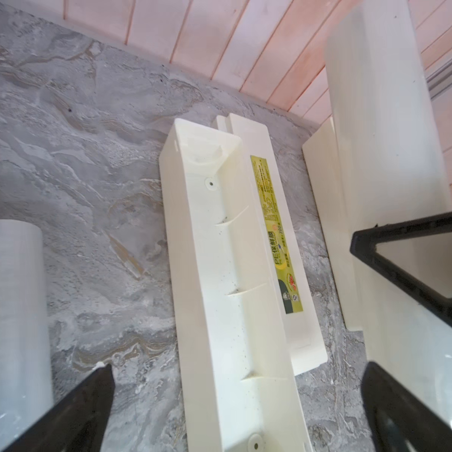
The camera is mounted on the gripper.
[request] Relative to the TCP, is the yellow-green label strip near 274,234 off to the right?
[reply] yes
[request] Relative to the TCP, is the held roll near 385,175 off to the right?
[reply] yes
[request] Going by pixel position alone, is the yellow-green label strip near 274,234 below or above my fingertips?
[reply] The yellow-green label strip near 274,234 appears above the fingertips in the image.
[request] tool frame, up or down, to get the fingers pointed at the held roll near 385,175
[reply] In the gripper's frame, the vertical direction toward the held roll near 385,175 is up.
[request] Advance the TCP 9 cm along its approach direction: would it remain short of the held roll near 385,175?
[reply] yes
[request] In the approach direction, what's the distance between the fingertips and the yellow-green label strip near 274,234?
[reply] 22.2 cm in the pointing direction.
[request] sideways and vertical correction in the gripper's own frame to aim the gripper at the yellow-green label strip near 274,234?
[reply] The gripper should go 4.8 cm right and 6.0 cm down.
